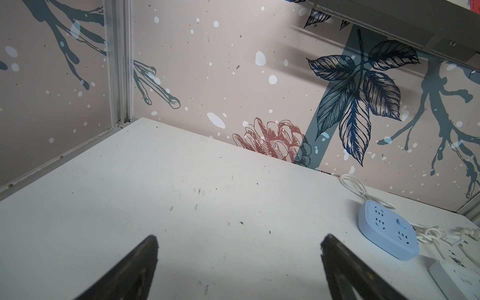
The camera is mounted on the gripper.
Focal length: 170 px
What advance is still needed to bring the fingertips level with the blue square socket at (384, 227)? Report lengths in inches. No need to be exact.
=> 7 inches
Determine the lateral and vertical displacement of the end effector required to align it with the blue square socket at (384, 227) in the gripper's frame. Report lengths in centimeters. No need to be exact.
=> right: 30 centimeters, down: 21 centimeters
